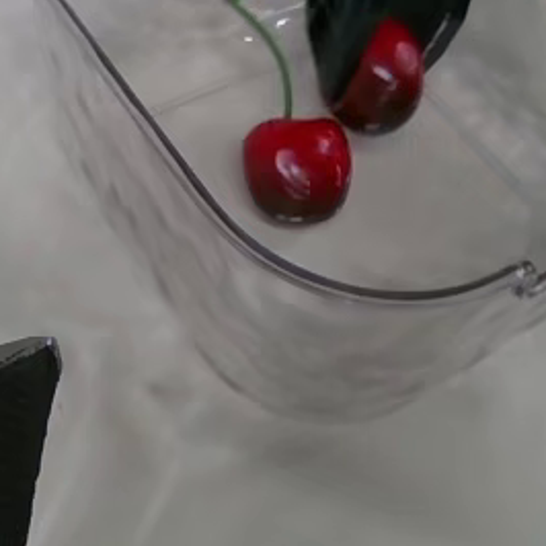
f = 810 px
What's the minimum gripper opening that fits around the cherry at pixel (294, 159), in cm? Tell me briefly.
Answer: Best guess: 2.9 cm.
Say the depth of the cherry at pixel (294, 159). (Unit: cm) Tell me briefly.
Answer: It's roughly 21.6 cm from the lens.
